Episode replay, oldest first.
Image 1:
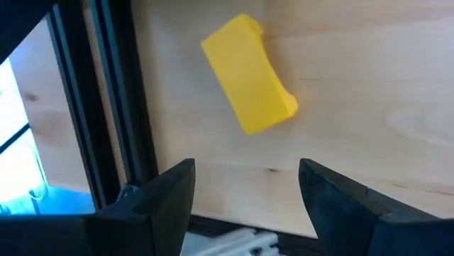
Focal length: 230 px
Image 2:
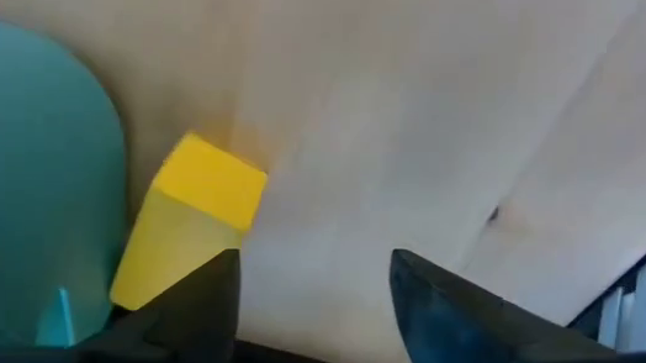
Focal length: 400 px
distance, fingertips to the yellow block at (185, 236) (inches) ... 1.6
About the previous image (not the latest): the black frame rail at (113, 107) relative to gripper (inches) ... left: 4.2, up: 0.3, forward: 3.6
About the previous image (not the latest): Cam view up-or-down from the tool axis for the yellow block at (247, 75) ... up
